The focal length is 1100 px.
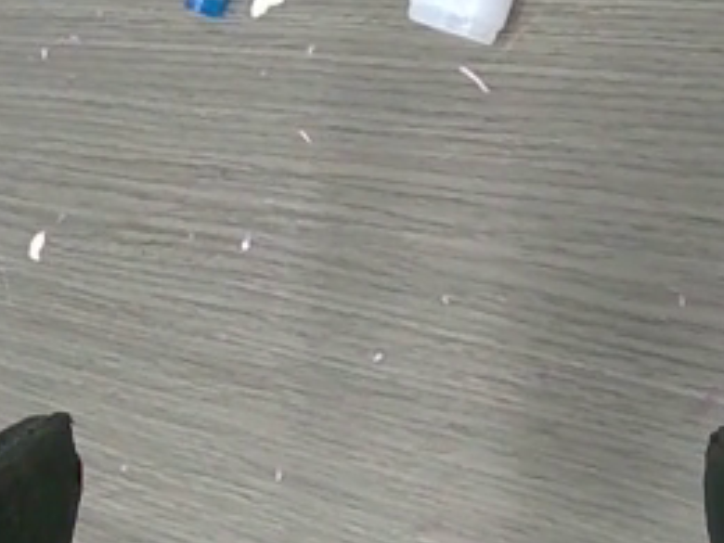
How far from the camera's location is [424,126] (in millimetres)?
262

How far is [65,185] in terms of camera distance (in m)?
0.327

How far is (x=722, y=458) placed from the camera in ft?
0.456

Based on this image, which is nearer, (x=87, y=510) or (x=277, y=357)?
(x=277, y=357)

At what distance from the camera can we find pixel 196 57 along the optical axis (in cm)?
30.0

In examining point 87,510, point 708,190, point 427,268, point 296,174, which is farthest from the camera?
point 87,510

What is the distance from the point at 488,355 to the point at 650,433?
0.136 ft

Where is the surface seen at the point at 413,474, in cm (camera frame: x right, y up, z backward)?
(1.3, -4.9, -26.4)

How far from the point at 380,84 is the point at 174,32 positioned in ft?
0.227

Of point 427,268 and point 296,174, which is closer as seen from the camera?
point 427,268

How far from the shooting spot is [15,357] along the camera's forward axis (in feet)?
1.116

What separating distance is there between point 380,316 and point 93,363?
0.100 metres

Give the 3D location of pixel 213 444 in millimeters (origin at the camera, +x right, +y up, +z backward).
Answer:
(-40, -47, -298)

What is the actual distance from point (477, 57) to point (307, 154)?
5.2 cm

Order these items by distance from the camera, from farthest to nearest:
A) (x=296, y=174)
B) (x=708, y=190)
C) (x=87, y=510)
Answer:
1. (x=87, y=510)
2. (x=296, y=174)
3. (x=708, y=190)

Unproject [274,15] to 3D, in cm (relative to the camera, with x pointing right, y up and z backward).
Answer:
(-2.2, 6.6, -28.5)

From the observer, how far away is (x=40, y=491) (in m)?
0.136

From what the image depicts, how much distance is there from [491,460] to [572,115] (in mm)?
81

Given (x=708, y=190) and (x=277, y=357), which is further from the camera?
(x=277, y=357)

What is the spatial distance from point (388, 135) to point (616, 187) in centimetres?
6.0

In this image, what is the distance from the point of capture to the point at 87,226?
0.322m

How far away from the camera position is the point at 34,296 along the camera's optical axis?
1.099 ft

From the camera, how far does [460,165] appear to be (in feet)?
0.841
